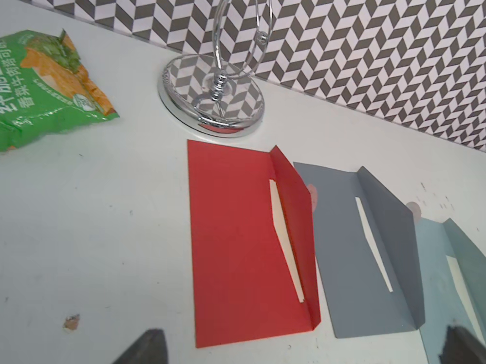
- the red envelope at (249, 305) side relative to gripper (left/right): left
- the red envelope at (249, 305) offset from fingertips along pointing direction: 15.5 centimeters
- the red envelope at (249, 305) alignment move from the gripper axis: 3.9 centimeters to the left / 17.8 centimeters down
